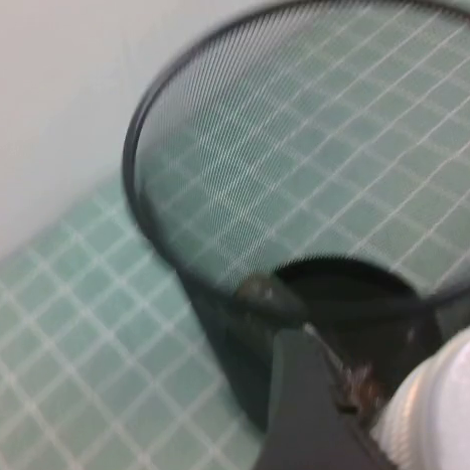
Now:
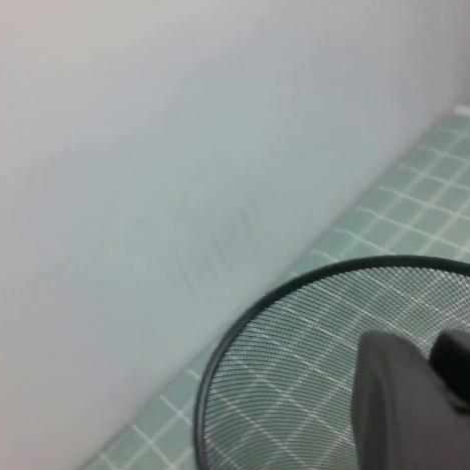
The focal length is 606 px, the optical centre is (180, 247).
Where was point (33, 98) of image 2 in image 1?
out of view
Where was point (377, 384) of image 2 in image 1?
on the gripper
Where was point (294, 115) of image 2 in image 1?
out of view
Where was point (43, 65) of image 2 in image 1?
out of view
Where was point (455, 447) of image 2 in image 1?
on the gripper
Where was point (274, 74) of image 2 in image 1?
out of view
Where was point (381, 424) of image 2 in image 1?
on the gripper
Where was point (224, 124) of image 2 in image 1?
out of view
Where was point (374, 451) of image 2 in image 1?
on the gripper
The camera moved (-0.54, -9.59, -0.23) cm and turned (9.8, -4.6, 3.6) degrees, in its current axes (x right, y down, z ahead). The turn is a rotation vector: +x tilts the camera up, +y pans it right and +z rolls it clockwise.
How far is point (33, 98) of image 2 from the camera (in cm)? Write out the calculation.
In image 1: out of view, so can't triangulate
Depth by eye ~ 44.6 cm
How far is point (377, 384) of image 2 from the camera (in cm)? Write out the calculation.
In image 1: it moves with the camera, so can't triangulate
Depth by eye ~ 9.0 cm
